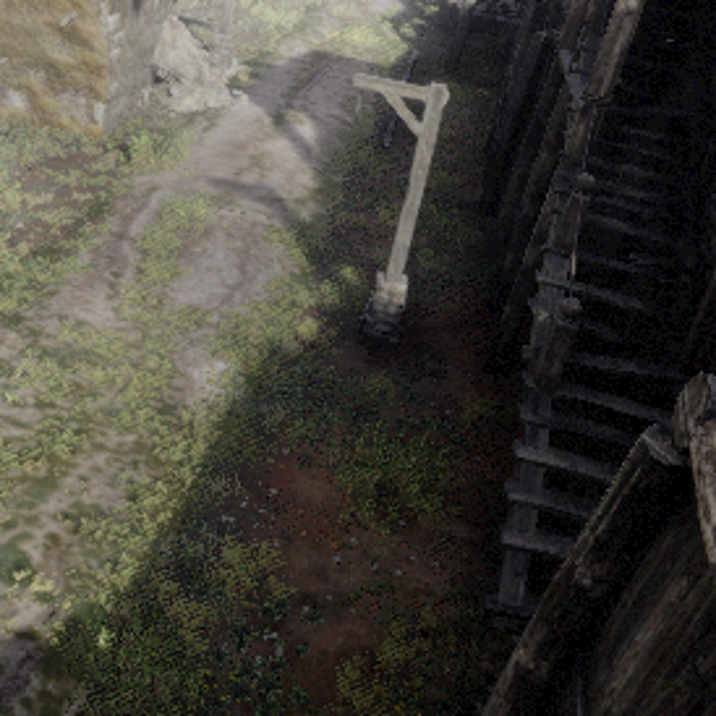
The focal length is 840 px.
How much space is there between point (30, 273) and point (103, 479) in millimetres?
5441

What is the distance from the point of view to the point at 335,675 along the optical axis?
31.6 feet

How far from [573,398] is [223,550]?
491 cm

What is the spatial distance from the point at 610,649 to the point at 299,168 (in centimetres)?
1667

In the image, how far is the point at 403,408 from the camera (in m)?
13.9

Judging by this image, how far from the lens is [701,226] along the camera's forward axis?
40.9ft

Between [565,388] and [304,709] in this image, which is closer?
[304,709]

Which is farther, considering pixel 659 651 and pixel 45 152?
pixel 45 152

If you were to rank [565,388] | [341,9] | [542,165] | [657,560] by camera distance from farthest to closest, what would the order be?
1. [341,9]
2. [542,165]
3. [565,388]
4. [657,560]

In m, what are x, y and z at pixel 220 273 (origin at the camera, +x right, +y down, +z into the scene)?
(-2.62, -1.71, 16.21)

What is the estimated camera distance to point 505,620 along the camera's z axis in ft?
34.0

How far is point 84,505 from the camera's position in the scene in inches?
425

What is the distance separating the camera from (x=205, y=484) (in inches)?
453

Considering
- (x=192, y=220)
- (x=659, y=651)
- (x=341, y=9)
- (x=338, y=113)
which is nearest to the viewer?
(x=659, y=651)

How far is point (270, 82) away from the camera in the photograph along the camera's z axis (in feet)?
86.0

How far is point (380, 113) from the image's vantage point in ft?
86.1

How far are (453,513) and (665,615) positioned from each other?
6417mm

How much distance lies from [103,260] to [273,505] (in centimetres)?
672

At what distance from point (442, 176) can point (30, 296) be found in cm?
1169

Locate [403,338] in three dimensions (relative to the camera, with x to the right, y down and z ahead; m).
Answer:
(0.89, -0.44, 15.79)

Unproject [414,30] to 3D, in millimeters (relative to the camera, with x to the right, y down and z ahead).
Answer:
(2515, -14587, 35401)

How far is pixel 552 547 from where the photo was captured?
419 inches

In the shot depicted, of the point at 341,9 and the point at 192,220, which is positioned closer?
the point at 192,220
